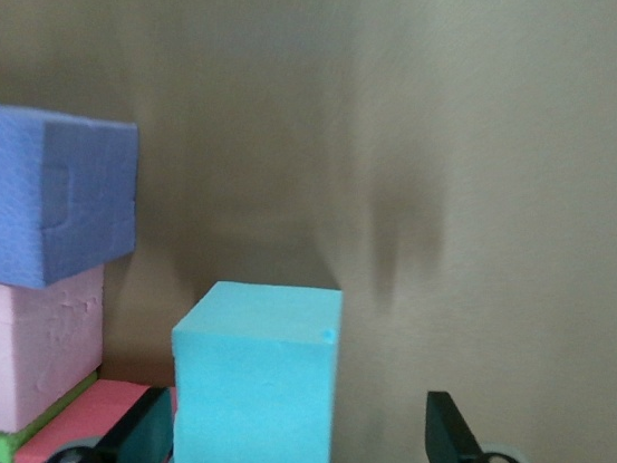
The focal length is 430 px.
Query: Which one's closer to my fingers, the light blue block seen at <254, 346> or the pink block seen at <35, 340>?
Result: light blue block
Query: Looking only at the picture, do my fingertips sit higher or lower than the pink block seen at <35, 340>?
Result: lower
